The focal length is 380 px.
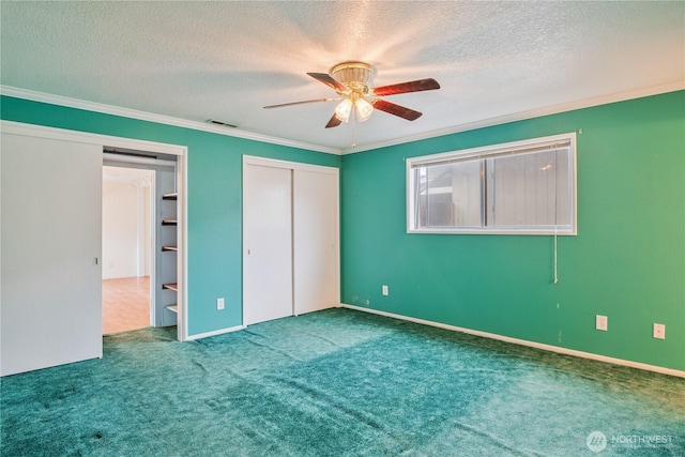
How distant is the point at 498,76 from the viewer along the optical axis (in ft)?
9.16

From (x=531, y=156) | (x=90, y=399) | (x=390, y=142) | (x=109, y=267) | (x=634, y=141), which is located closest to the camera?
(x=90, y=399)

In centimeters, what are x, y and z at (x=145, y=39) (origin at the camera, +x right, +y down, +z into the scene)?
(-116, -111, 222)

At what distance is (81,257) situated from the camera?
336cm

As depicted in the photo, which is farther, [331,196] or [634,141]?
[331,196]

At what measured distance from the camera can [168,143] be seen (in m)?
3.86

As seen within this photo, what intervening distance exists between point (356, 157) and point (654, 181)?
3319 mm

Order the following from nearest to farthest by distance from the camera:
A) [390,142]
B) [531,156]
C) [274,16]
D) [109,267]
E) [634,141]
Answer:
[274,16]
[634,141]
[531,156]
[390,142]
[109,267]

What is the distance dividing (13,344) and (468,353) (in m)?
3.82

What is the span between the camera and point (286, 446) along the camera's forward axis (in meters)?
2.04

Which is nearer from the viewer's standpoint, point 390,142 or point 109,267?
point 390,142

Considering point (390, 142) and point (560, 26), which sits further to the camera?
point (390, 142)

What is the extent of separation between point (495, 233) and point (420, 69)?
204 centimetres

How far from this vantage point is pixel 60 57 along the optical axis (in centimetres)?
245

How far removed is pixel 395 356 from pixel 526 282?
1.51m

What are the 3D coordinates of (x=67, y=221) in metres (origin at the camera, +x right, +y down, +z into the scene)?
(-2.39, -0.07, 3.29)

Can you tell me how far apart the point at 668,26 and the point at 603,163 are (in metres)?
1.37

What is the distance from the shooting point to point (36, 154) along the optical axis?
313cm

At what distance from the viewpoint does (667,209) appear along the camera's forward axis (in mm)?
2971

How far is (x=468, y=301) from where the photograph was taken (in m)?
4.16

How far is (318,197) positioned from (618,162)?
3.40 m

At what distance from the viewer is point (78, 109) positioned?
3.34 meters

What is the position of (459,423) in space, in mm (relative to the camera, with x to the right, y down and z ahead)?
(704, 1170, 2271)
